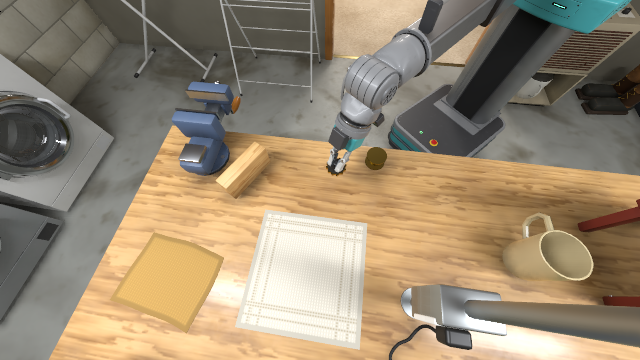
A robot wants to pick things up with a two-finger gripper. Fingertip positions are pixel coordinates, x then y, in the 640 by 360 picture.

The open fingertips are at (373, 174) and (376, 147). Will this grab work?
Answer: Yes

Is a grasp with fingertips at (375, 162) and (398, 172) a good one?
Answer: No

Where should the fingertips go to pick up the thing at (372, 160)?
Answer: [[362, 156], [387, 164]]

